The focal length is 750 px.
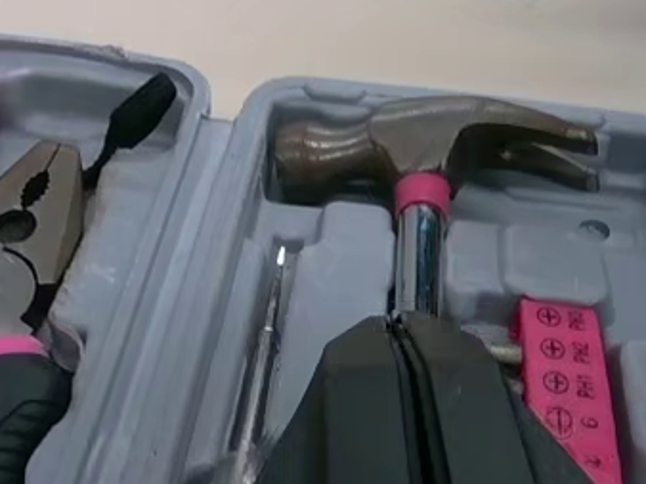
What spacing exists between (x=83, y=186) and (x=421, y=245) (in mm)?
79

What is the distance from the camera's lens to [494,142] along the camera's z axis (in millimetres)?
179

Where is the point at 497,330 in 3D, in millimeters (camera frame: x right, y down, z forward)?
(36, 18, 152)

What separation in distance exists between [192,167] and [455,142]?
62 mm

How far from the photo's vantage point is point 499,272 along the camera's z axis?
6.15 inches

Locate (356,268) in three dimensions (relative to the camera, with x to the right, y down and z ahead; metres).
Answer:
(0.007, 0.006, 0.158)

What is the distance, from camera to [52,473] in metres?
0.124

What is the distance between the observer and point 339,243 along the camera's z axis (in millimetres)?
162

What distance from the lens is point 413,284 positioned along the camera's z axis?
0.499 feet

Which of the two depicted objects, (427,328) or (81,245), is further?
(81,245)

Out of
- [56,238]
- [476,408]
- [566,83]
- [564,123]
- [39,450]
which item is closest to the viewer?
[476,408]

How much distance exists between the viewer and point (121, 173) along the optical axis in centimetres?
17.2

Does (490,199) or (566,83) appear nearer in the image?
(490,199)

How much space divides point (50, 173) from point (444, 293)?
9.1 centimetres

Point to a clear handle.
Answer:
(272,330)

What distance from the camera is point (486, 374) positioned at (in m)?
0.074

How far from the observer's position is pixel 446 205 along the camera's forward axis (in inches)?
6.54

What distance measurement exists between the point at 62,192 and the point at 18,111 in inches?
1.68
